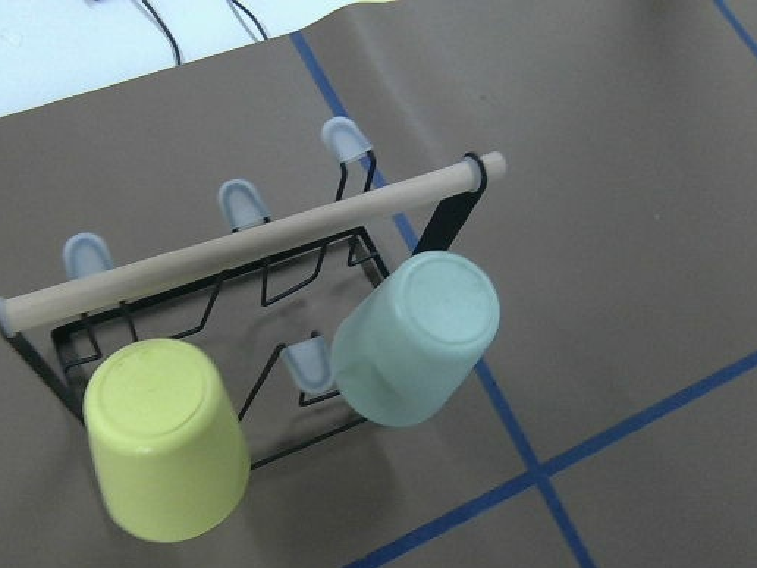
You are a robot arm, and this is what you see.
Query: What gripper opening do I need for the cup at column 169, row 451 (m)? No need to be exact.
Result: Probably around 0.06 m.
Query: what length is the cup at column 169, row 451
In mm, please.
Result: About 98 mm, I think.
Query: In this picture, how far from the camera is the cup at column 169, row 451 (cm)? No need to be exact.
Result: Around 28 cm.
